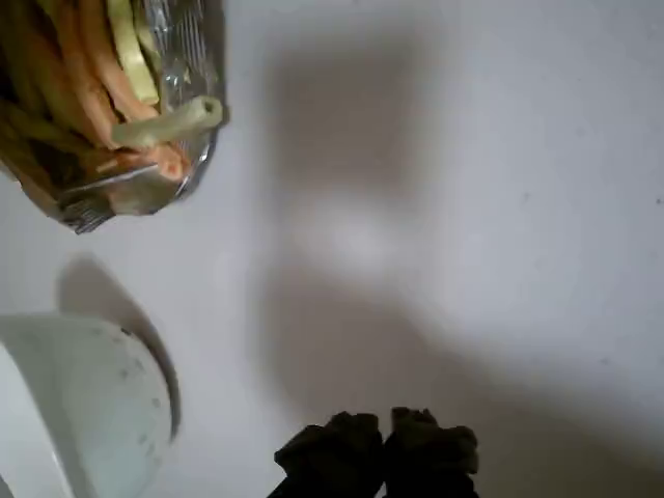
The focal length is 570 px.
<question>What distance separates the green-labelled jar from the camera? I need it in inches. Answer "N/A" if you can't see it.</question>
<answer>N/A</answer>
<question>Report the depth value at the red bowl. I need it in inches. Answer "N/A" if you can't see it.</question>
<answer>N/A</answer>
